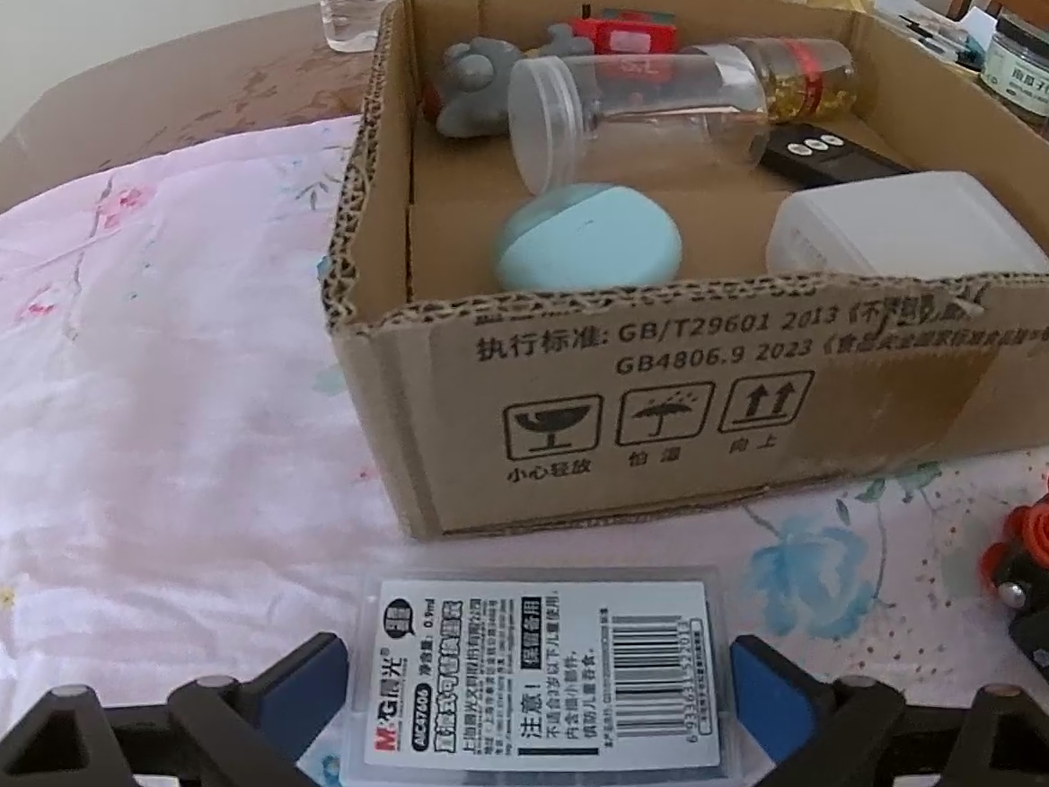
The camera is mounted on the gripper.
If you stood opposite the camera facing the lens, which side is the white container at 938,225 on, right or left? Return JSON.
Answer: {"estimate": "left"}
Left or right: which direction should I push the white container at 938,225 to close its gap with the photo's centre line? Return JSON.
Answer: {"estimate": "left"}
